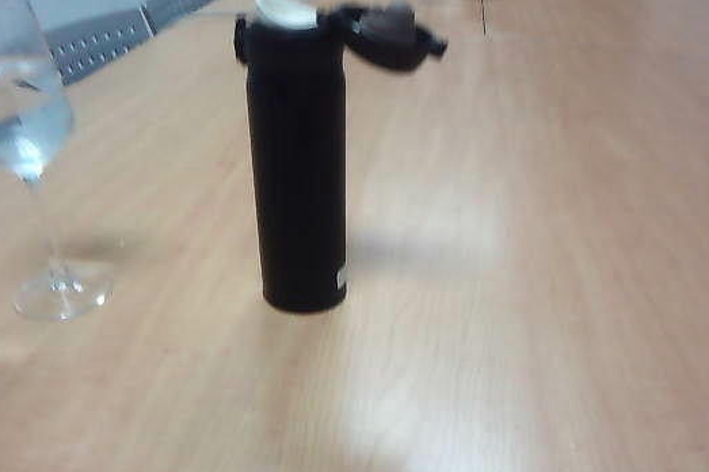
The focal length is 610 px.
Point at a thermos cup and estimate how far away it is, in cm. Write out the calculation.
Location: (296, 175)
Edge pixels: (313, 312), (344, 3)
Apparent size = √((344 - 313)² + (312 - 3)²) = 311 px
Physical size ≈ 21.0 cm
Distance = focal length × physical size / apparent size = 610 × 21.0 / 311 = 41.2 cm
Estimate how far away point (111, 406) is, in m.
0.39
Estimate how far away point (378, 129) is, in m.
0.79
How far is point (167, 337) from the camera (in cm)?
44.5
